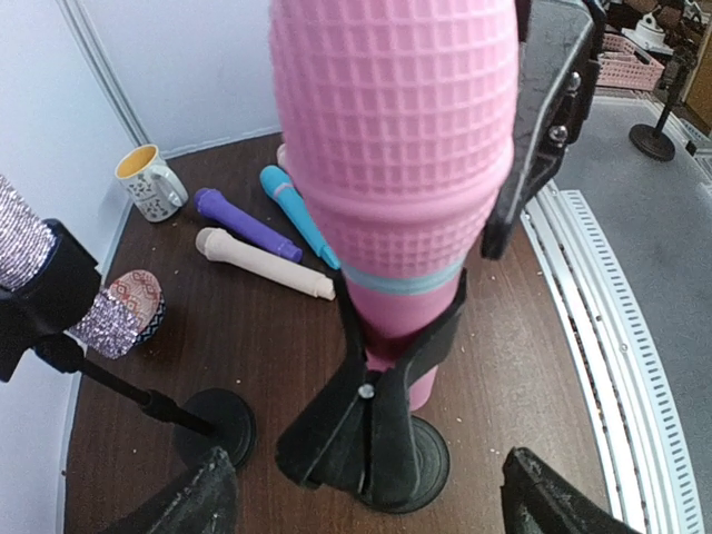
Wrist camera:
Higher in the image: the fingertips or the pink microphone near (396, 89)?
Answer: the pink microphone near (396, 89)
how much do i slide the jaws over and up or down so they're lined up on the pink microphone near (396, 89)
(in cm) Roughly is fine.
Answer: right: 0, up: 9
